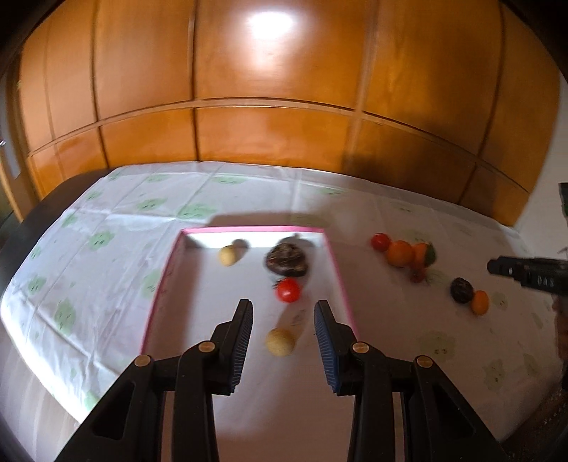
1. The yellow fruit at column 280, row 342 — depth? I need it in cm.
Approximately 17.4 centimeters.
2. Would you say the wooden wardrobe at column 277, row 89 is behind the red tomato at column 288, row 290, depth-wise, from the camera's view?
Yes
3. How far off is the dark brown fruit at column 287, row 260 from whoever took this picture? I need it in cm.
I'd estimate 23.9 centimeters.
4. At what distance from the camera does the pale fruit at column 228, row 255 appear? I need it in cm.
About 24.7 centimeters.
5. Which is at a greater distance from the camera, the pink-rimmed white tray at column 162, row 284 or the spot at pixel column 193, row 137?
It would be the spot at pixel column 193, row 137.
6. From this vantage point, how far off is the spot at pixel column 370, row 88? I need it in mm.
About 349 millimeters from the camera.
